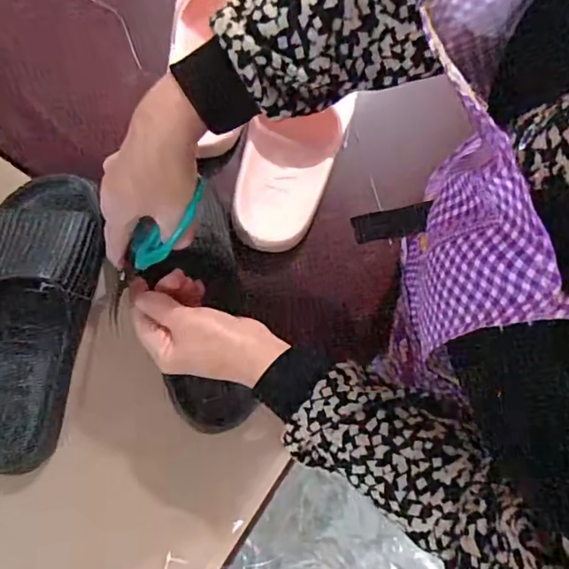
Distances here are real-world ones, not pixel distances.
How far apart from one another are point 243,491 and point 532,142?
402 millimetres

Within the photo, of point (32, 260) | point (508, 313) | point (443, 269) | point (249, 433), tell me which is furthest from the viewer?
point (249, 433)

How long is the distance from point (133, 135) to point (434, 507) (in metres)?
0.316

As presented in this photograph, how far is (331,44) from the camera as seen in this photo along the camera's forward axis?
339mm

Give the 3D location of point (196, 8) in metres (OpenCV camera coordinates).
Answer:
(-0.090, -0.281, 0.556)

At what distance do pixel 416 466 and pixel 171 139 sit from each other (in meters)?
0.272

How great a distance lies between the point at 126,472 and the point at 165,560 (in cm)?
8.8

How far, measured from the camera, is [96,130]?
59.1cm

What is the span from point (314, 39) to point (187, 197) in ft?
0.434

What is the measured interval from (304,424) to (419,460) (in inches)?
3.15

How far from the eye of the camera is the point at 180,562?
0.482 meters

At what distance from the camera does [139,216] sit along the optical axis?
39.2cm

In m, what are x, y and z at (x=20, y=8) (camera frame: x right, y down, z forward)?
(-0.284, -0.297, 0.580)

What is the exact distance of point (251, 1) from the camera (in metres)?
0.349

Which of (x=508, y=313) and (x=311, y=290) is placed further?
(x=311, y=290)

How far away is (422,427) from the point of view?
37.8 cm

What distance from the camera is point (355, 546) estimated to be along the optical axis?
123.5cm

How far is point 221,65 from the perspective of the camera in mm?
364

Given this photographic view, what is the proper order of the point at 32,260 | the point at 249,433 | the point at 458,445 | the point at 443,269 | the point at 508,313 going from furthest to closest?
the point at 249,433 → the point at 32,260 → the point at 458,445 → the point at 443,269 → the point at 508,313

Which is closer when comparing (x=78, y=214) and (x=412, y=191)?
(x=78, y=214)

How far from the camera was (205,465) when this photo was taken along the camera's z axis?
1.683ft

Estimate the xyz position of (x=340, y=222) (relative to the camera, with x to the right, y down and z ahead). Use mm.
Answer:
(59, -65, 577)
